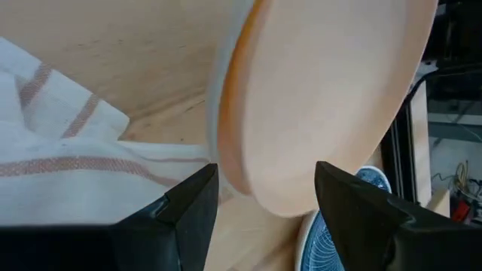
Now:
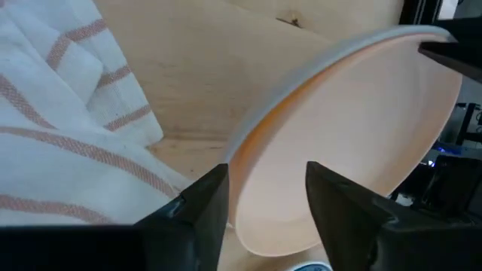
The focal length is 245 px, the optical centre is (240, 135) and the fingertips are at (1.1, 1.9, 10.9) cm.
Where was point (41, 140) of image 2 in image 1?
out of view
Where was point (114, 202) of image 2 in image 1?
[84, 206]
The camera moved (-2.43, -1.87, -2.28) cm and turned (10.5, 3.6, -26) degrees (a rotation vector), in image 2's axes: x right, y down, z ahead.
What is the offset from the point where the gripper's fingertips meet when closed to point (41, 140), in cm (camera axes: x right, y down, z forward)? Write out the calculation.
Match in image 1: out of view, so can't triangulate
Depth: about 10.9 cm
Right of the camera = (x - centre x) * depth / focal length = (41 - 240) * 10.9 / 245 = -8.9 cm
Down from the camera = (y - centre y) * depth / focal length = (140 - 135) * 10.9 / 245 = 0.2 cm
Offset = (right, down, depth) - fingertips = (-8.9, 0.2, 10.9) - (1.1, 1.9, 10.9) = (-10.0, -1.7, 0.0) cm
Between the fingers? no
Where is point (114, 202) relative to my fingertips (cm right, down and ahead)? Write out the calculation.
Match in image 1: (84, 206)
Lens distortion: small
Corrected for the turn = (84, 206) rotated by (-10.5, -3.6, 26) degrees = (26, 172)
Parallax in x = 26 - 114 = -88 px
Pixels from centre = 26 - 240 = -214 px
Depth = (focal length * move right - pixels from centre * move ahead) / parallax = (245 * (-2.43) - (-214) * (-2.28)) / (-88) = (-595.35 - 487.92) / (-88) = -1083.27 / (-88) = 12.3 cm
Right of the camera = (x - centre x) * depth / focal length = (114 - 240) * 12.3 / 245 = -6.3 cm
Down from the camera = (y - centre y) * depth / focal length = (202 - 135) * 12.3 / 245 = 3.4 cm
Offset = (right, down, depth) - fingertips = (-6.3, 3.4, 12.3) - (1.1, 1.9, 10.9) = (-7.4, 1.5, 1.4) cm
Between the fingers? no
